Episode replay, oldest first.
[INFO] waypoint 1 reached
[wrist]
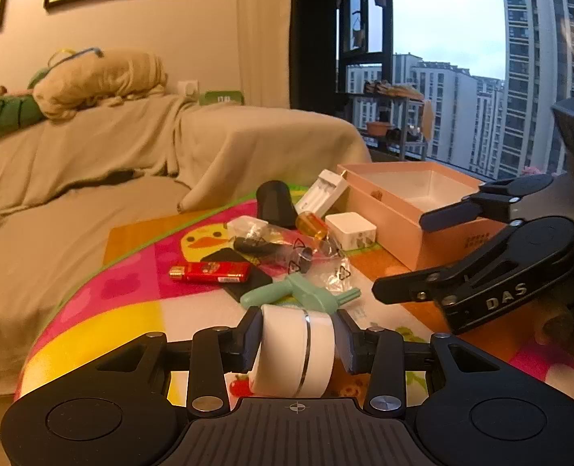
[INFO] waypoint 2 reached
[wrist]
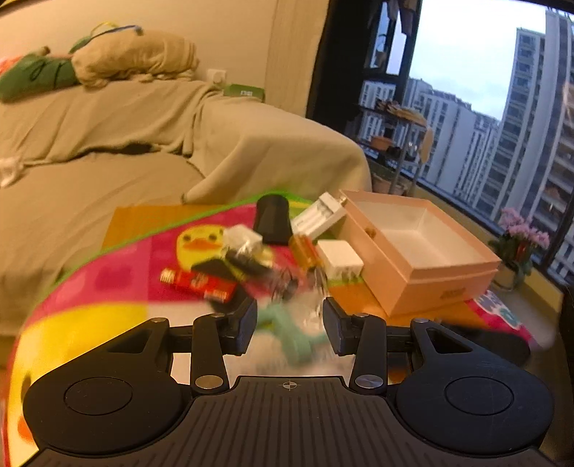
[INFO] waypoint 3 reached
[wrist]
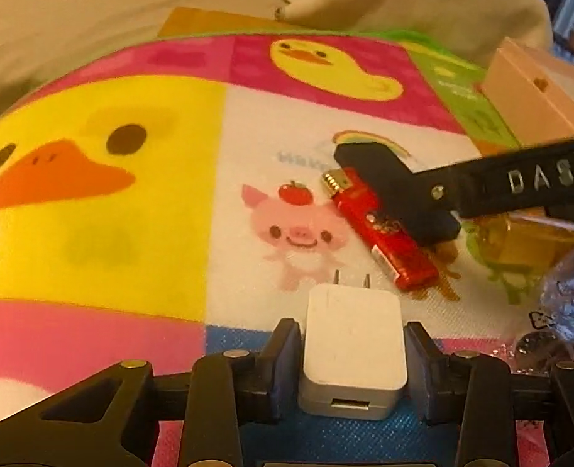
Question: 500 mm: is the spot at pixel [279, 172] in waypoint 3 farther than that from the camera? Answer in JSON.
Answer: {"estimate": false}

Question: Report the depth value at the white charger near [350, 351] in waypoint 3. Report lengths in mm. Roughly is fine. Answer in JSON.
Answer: {"estimate_mm": 134}

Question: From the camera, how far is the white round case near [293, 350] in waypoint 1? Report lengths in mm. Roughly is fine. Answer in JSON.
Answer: {"estimate_mm": 122}

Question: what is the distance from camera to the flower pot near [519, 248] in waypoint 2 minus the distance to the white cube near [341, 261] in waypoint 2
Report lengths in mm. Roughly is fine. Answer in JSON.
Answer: {"estimate_mm": 888}

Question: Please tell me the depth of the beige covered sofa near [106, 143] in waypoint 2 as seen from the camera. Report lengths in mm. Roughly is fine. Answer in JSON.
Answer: {"estimate_mm": 759}

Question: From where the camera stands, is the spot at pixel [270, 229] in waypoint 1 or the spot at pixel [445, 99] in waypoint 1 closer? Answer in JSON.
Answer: {"estimate": "spot at pixel [270, 229] in waypoint 1"}

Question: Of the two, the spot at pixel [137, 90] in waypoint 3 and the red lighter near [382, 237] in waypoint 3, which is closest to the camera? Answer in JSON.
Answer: {"estimate": "red lighter near [382, 237] in waypoint 3"}

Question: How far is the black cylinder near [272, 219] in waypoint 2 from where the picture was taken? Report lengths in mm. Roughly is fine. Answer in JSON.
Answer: {"estimate_mm": 359}

